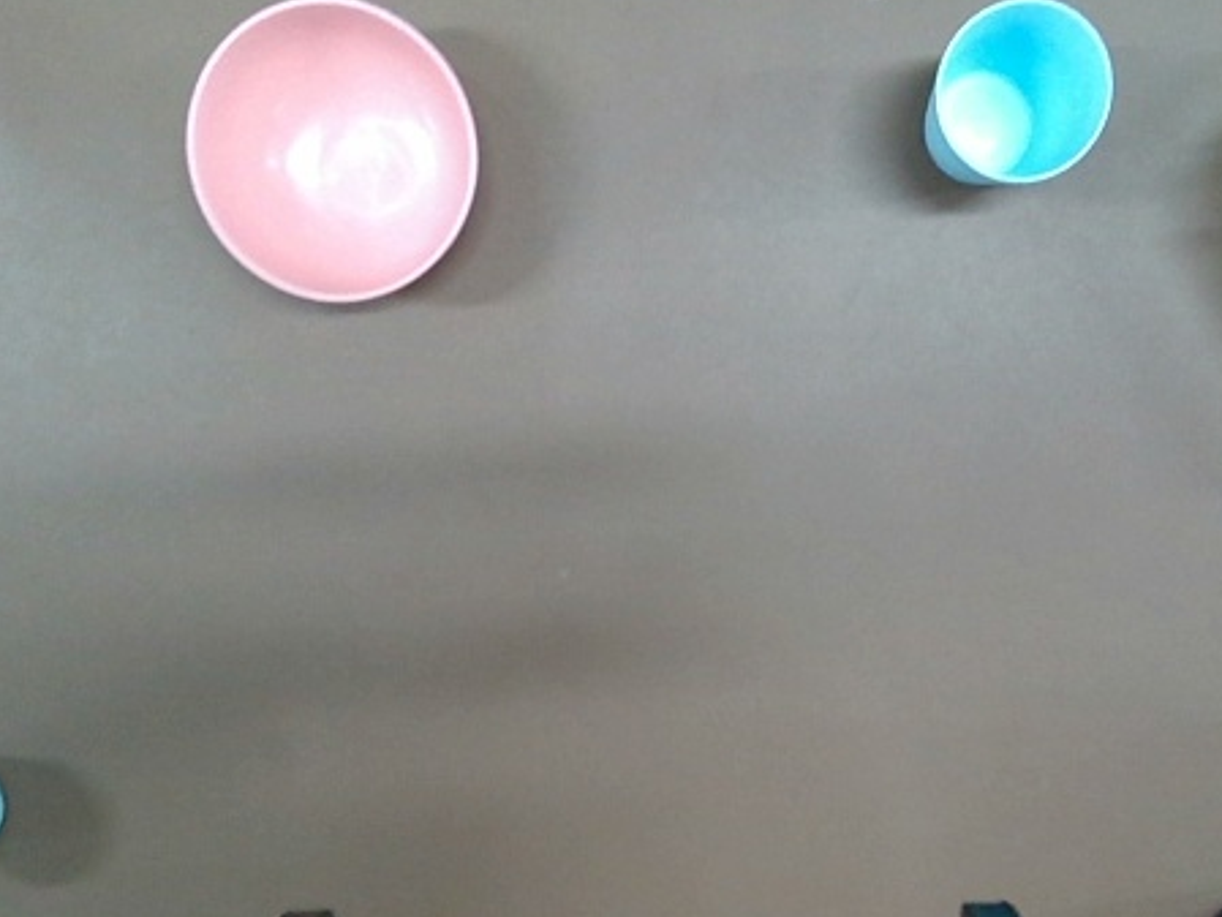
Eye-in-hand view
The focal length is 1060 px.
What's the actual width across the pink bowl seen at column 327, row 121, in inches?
5.2 inches

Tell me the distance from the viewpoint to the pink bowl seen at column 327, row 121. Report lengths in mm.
512 millimetres

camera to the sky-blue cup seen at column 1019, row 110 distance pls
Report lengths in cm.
52.1 centimetres

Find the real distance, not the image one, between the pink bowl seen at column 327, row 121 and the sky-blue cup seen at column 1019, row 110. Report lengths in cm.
34.1 centimetres

